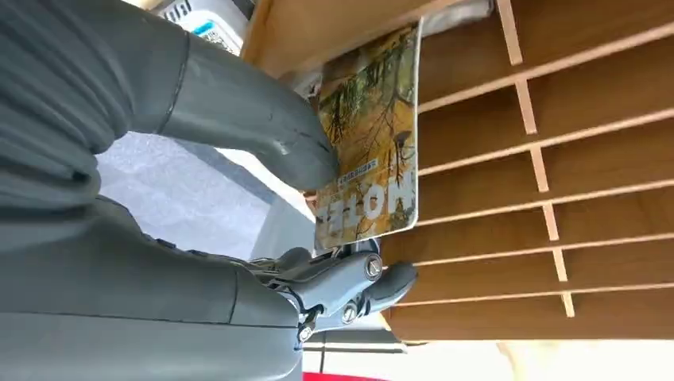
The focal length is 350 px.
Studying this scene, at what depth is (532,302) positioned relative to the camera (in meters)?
0.204

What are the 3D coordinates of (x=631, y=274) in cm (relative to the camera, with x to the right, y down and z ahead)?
(14.2, 3.9, 16.4)

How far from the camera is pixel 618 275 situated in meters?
0.166

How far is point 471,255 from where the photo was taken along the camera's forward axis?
17.8 centimetres

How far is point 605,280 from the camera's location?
16.7 cm

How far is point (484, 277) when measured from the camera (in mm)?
196

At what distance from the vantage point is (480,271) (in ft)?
0.653

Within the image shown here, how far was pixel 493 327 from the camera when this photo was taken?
0.209m

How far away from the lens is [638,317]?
0.176 metres

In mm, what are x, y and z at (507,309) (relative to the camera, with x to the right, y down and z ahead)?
(104, 72, 209)

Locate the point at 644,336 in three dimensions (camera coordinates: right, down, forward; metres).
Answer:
(0.155, 0.073, 0.172)

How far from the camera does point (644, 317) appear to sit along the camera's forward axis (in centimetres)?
17.5
